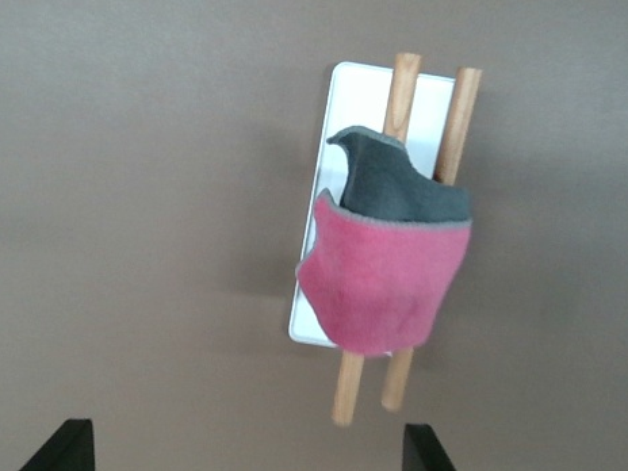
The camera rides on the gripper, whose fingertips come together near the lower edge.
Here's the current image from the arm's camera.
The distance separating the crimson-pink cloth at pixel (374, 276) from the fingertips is 7 inches.
